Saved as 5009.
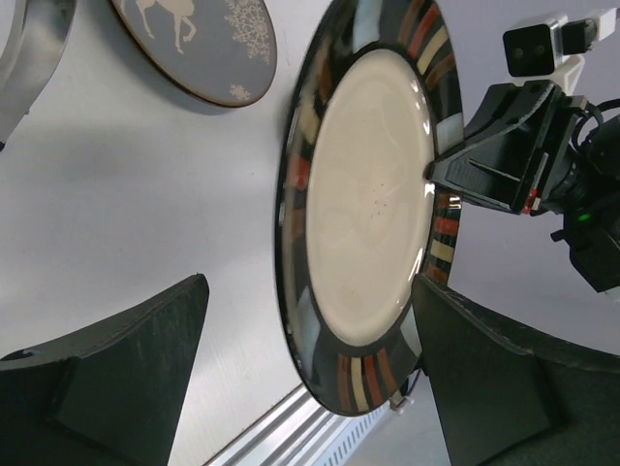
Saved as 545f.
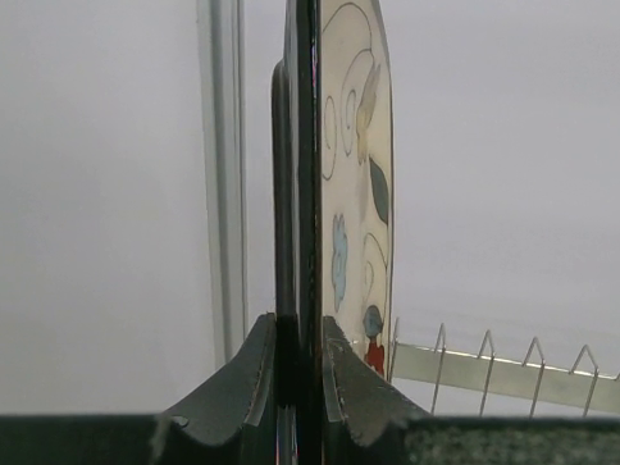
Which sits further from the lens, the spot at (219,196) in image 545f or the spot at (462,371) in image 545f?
the spot at (219,196) in image 545f
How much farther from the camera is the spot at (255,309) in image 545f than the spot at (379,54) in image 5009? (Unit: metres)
0.340 metres
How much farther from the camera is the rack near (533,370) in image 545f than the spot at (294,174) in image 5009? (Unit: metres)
0.204 metres
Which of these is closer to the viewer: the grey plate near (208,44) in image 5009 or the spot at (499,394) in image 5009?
the spot at (499,394) in image 5009
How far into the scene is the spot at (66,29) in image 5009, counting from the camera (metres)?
0.176 metres
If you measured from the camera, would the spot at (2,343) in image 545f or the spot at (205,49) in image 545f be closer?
the spot at (205,49) in image 545f
